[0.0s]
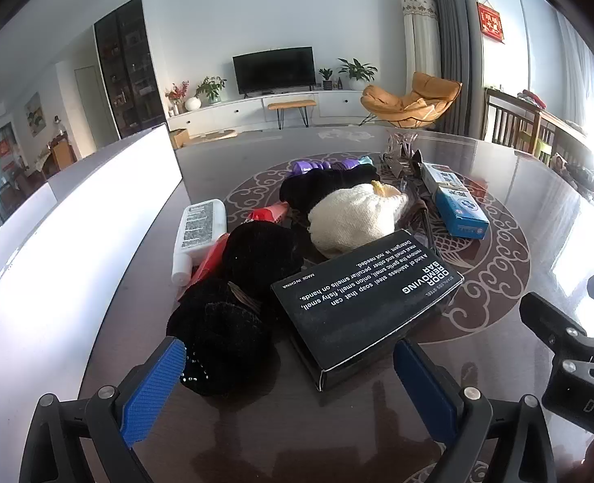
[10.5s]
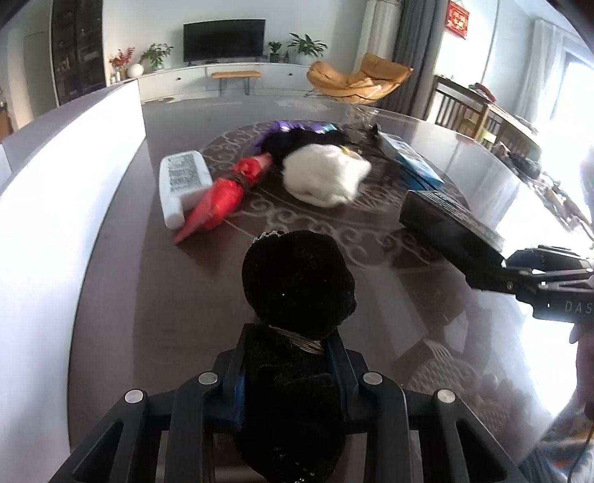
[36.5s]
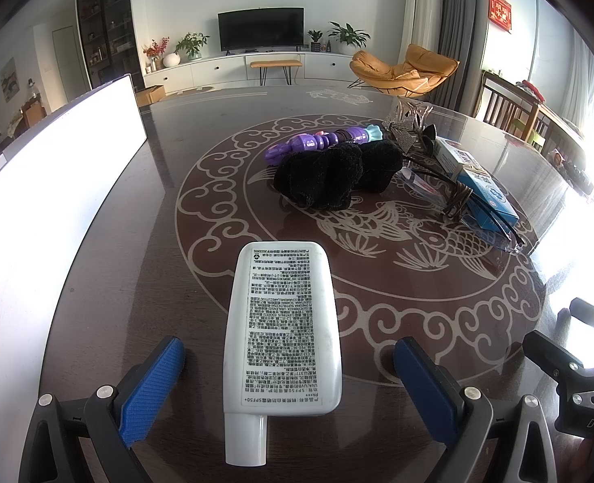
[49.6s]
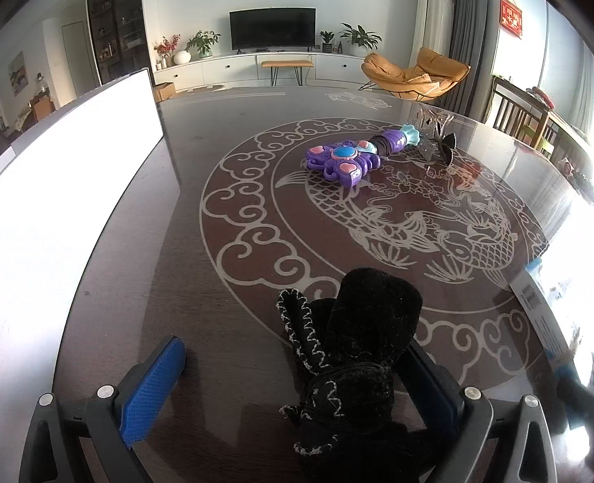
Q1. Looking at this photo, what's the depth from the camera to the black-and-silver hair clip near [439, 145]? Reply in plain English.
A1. Looking through the camera, the black-and-silver hair clip near [439, 145] is about 247 millimeters away.

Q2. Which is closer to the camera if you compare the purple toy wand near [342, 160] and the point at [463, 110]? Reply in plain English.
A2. Of the purple toy wand near [342, 160] and the point at [463, 110], nearest the camera position is the purple toy wand near [342, 160].

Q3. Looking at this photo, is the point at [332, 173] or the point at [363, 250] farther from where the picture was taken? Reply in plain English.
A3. Of the point at [332, 173] and the point at [363, 250], the more distant from the viewpoint is the point at [332, 173].

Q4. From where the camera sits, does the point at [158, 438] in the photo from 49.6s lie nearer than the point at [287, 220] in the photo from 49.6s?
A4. Yes

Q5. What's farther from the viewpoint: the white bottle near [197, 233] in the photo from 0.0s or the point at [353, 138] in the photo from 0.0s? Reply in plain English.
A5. Comparing the point at [353, 138] in the photo from 0.0s and the white bottle near [197, 233] in the photo from 0.0s, the more distant object is the point at [353, 138] in the photo from 0.0s.

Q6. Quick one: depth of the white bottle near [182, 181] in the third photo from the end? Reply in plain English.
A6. Seen from the camera, the white bottle near [182, 181] in the third photo from the end lies at a depth of 211 millimeters.

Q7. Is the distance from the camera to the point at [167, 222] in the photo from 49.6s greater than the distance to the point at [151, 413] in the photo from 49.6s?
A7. Yes

